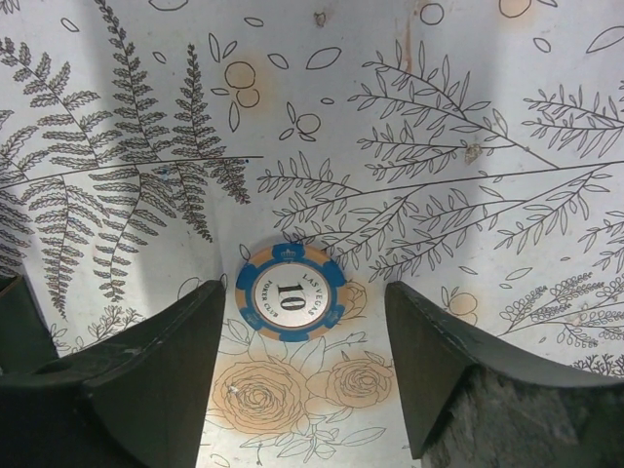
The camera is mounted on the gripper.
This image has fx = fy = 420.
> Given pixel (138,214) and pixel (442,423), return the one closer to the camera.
Pixel (442,423) is nearer the lens.
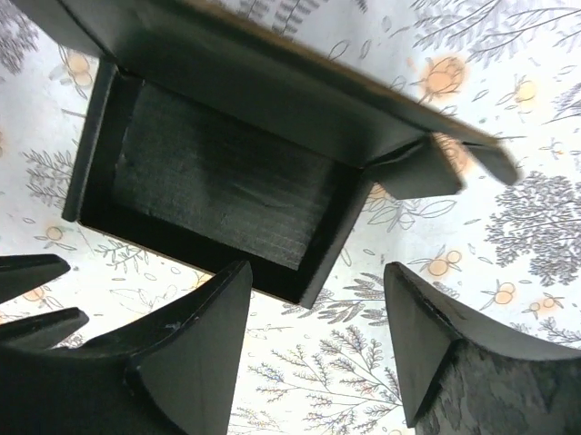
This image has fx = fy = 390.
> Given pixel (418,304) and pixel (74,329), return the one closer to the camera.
Pixel (418,304) is nearer the lens.
